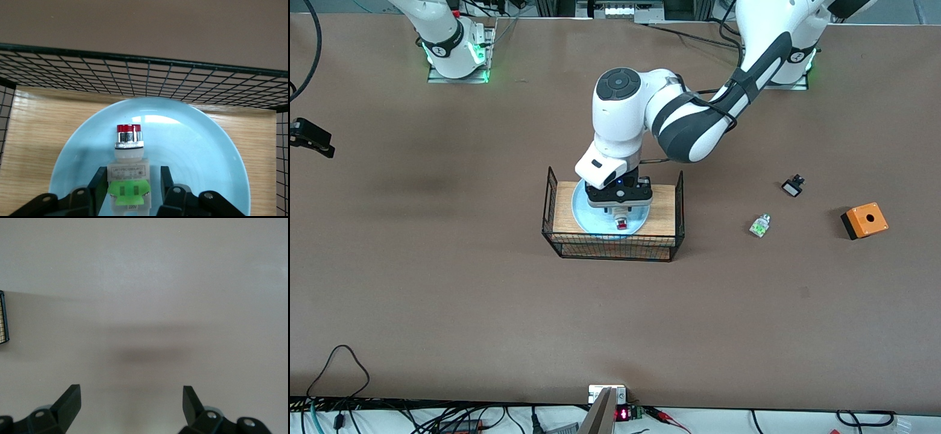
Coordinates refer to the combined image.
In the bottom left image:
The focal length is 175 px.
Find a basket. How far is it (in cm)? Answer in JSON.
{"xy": [3, 319], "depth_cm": 52.7}
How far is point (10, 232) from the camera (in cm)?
49.4
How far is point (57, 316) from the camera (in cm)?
54.0
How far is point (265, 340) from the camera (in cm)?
57.0
